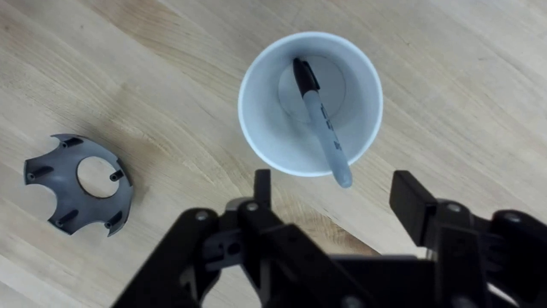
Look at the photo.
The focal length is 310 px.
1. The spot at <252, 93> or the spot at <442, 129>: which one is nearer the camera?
It looks like the spot at <252, 93> is nearer.
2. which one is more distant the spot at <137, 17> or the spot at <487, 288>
The spot at <137, 17> is farther.
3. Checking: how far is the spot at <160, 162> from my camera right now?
Looks like 338mm.
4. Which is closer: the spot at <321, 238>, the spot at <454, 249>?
the spot at <454, 249>
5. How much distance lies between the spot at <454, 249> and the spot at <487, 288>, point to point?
~18mm
